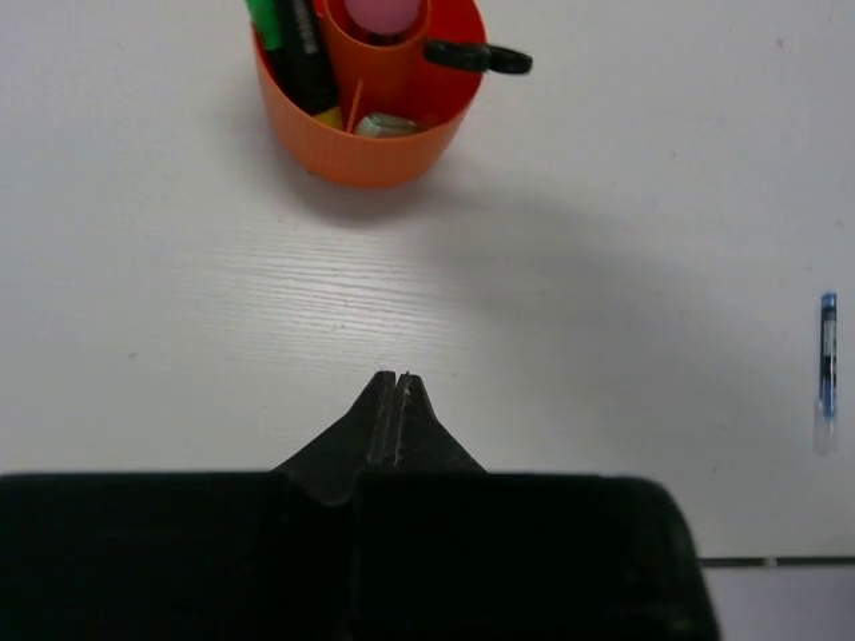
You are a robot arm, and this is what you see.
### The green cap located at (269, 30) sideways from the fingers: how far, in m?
For the green cap located at (269, 30): 0.084 metres to the left.

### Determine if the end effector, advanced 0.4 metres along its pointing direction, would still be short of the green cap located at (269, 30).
No.

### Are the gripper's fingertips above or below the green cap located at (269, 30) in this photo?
The gripper's fingertips appear below the green cap located at (269, 30) in the photo.

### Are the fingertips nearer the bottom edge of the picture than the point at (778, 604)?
No.

